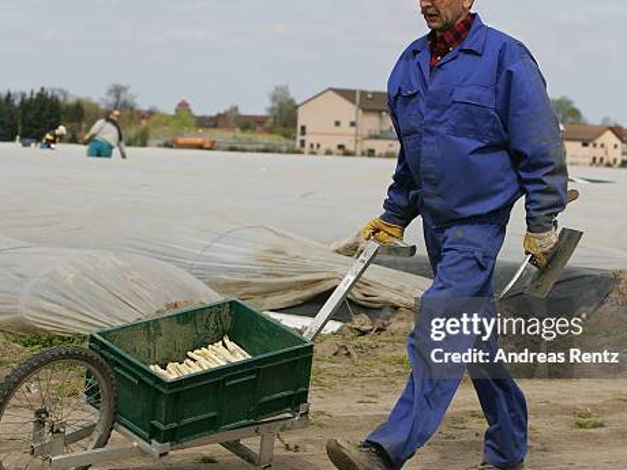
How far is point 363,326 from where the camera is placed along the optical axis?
9908mm

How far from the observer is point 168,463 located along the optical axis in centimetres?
550

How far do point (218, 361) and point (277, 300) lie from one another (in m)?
5.21

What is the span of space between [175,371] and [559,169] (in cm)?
175

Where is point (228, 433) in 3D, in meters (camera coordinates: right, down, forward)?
(-0.33, 0.77, 5.02)

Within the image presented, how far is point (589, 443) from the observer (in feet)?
20.8

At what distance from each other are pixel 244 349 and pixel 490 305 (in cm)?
115

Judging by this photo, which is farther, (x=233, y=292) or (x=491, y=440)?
(x=233, y=292)

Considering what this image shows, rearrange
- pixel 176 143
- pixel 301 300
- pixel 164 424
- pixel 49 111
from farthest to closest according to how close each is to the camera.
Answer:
pixel 49 111 > pixel 176 143 > pixel 301 300 > pixel 164 424

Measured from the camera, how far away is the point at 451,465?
19.1ft

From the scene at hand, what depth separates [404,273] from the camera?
36.9 ft

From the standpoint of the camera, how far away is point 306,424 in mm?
5251

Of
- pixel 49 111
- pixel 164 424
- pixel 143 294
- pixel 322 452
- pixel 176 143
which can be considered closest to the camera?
pixel 164 424

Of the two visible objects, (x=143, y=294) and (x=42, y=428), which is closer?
(x=42, y=428)

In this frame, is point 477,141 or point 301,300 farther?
point 301,300

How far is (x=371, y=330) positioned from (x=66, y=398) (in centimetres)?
456

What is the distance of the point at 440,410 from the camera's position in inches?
194

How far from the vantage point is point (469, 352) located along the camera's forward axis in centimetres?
505

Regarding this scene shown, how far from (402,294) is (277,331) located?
516cm

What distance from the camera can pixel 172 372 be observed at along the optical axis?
5294 millimetres

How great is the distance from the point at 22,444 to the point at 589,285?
20.0ft

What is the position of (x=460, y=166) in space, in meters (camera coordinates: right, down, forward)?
(0.57, -0.27, 5.04)

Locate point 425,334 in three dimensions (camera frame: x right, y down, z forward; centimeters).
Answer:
(43, 38, 495)
